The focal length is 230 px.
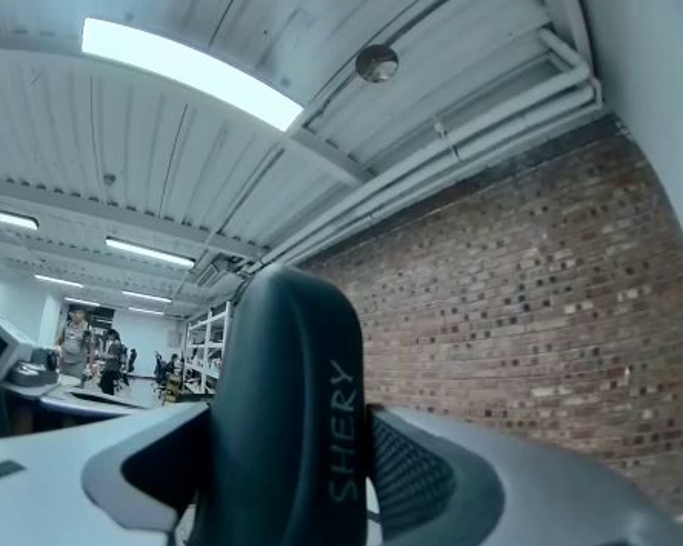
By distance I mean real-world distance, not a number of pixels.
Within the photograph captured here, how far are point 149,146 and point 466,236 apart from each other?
2473mm

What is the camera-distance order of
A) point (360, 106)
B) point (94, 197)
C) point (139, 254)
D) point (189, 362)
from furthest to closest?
1. point (189, 362)
2. point (139, 254)
3. point (94, 197)
4. point (360, 106)

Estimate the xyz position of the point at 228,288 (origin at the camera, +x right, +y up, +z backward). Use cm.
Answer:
(-205.7, -27.1, -388.5)

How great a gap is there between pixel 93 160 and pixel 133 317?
4.300m

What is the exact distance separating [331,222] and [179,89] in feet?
4.990

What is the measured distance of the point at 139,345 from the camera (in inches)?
151.15

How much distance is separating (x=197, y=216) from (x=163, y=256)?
0.707 meters

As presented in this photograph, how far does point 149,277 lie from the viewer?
11.218 feet

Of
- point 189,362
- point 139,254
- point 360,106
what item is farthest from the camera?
point 189,362

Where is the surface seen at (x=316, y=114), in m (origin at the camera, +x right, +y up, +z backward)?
(-0.132, 1.095, -1.443)

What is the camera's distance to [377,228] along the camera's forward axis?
6.937ft

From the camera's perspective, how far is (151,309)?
3808mm

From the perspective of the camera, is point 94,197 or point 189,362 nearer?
point 94,197

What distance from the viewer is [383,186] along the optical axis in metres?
1.718

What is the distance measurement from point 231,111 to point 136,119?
808 millimetres

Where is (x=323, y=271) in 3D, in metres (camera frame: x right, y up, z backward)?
(-0.187, 0.017, -2.492)

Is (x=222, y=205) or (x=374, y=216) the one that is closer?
(x=374, y=216)

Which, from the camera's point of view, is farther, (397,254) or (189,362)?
(189,362)

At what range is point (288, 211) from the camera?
2458mm

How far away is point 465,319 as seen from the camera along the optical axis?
1421 millimetres

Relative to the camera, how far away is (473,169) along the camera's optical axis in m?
1.544

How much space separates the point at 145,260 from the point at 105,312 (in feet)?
7.521

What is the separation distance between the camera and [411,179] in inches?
62.27
